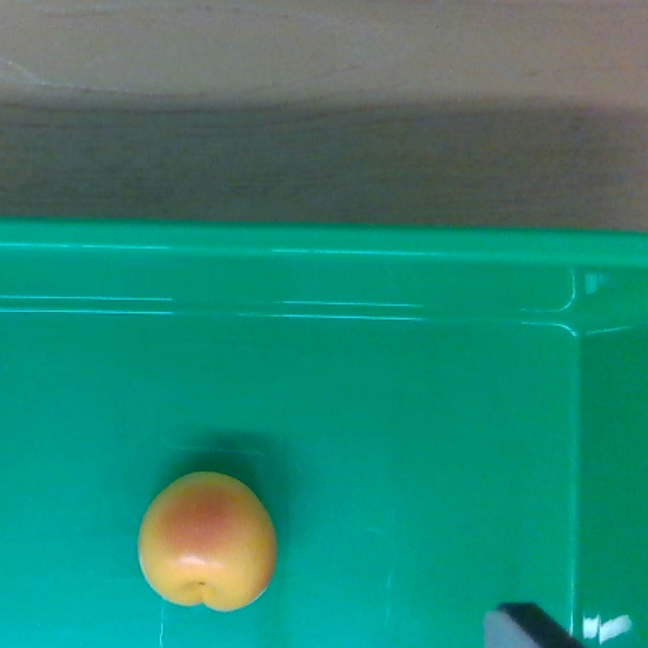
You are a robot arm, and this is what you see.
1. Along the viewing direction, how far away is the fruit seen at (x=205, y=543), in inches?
Approximately 15.4 in
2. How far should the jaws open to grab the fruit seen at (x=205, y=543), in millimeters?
Approximately 60 mm
